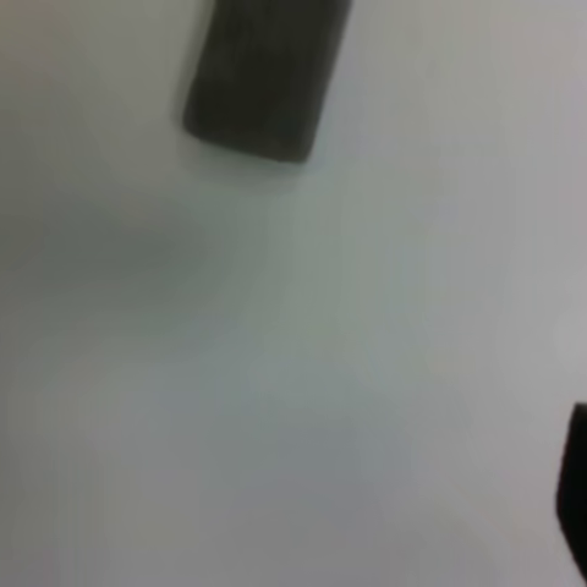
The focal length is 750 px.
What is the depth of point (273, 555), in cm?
33.6
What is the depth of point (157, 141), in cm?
32.8
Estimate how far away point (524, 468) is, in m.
0.326
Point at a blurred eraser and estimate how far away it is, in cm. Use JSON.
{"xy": [267, 73], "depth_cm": 30.7}
